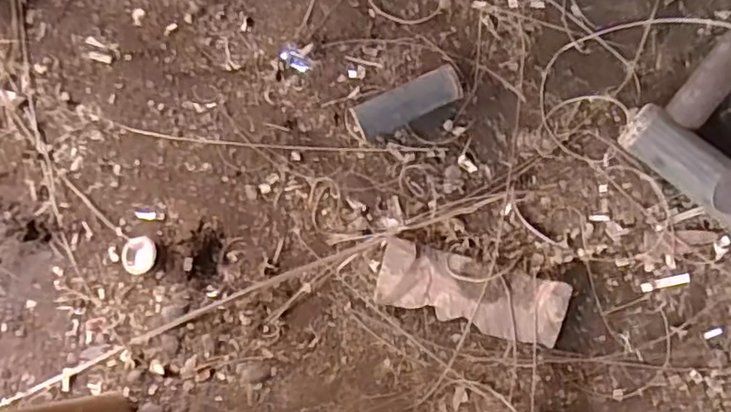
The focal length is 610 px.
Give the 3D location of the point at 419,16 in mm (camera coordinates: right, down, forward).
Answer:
(92, -319, 1049)

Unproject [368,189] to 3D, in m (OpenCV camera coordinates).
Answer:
(0.005, -0.027, 1.015)

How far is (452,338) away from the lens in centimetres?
95.9

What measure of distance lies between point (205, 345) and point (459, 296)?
1.357 feet

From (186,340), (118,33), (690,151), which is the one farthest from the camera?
(118,33)

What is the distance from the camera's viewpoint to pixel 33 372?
100.7cm

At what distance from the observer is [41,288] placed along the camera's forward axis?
1.04 meters

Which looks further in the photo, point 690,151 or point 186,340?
point 186,340

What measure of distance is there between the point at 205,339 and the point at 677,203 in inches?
30.72

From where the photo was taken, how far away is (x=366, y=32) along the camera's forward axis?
1052 millimetres

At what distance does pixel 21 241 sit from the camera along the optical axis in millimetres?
1048

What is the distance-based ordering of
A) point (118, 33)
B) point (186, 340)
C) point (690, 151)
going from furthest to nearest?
point (118, 33) → point (186, 340) → point (690, 151)

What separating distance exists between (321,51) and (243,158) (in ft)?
0.73

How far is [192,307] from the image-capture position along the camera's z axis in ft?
3.28

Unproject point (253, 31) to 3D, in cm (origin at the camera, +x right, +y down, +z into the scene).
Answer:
(-19.2, -29.8, 107.8)

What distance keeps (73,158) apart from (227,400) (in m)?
0.49

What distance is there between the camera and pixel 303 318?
98.4cm

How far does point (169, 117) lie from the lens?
1.06m

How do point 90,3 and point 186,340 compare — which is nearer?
point 186,340

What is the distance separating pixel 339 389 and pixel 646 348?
1.573ft

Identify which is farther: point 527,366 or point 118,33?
point 118,33

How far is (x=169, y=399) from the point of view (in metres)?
0.98

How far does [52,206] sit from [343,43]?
1.835 ft
